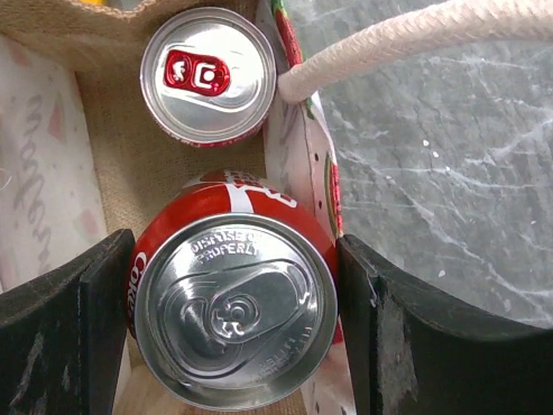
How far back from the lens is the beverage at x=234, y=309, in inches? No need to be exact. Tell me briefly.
Looking through the camera, the beverage at x=234, y=309 is about 4 inches away.
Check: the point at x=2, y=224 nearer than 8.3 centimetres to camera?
Nope
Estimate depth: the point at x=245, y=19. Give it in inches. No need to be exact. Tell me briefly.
The camera is separated from the point at x=245, y=19 by 6 inches.
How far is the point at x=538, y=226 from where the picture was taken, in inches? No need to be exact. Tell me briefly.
The point at x=538, y=226 has a depth from the camera of 13 inches.
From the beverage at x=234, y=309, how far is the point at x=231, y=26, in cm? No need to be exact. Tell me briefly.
The distance from the beverage at x=234, y=309 to the point at x=231, y=26 is 11 centimetres.
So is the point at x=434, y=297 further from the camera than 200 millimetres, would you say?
Nope
